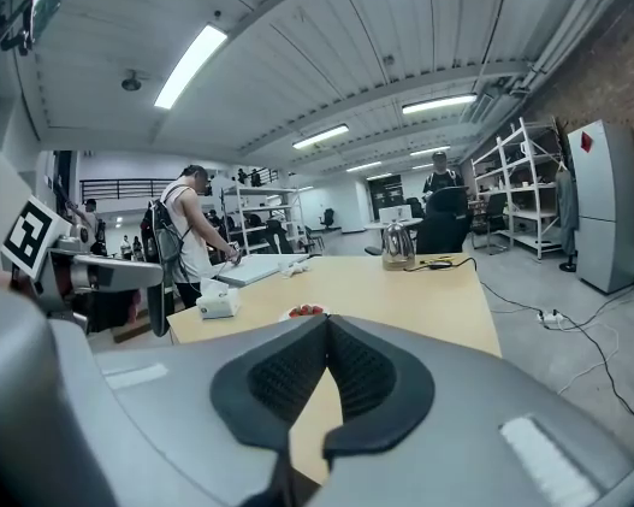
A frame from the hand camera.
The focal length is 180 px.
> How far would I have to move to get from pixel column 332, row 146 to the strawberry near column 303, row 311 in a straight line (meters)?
4.68
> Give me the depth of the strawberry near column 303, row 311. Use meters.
0.54
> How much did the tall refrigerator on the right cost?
Can't tell from the photo.
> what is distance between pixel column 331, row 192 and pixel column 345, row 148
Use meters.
1.30
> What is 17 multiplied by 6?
17 multiplied by 6 is 102.
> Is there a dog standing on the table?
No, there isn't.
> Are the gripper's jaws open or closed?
The gripper looks closed, with its fingertips meeting at the front.
